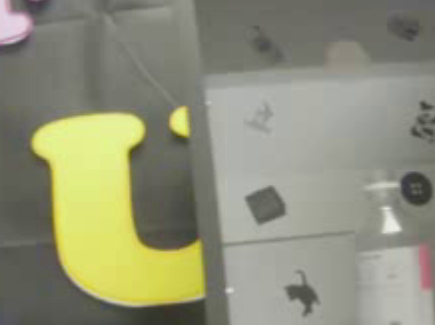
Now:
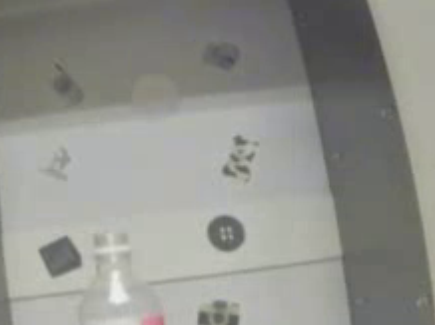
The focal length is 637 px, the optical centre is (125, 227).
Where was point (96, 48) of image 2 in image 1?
[293, 14]
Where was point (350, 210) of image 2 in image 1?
out of view
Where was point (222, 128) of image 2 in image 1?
[409, 93]
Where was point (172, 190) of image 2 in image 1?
[365, 147]
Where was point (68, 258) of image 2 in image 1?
[273, 206]
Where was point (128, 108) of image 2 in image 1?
[327, 70]
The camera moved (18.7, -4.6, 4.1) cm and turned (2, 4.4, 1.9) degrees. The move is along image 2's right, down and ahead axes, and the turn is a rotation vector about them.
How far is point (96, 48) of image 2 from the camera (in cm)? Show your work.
In image 1: (293, 14)
Lens distortion: too large to triangulate
Depth: about 76.9 cm
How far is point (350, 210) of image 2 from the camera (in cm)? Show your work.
In image 1: out of view, so can't triangulate
Depth: about 63.9 cm
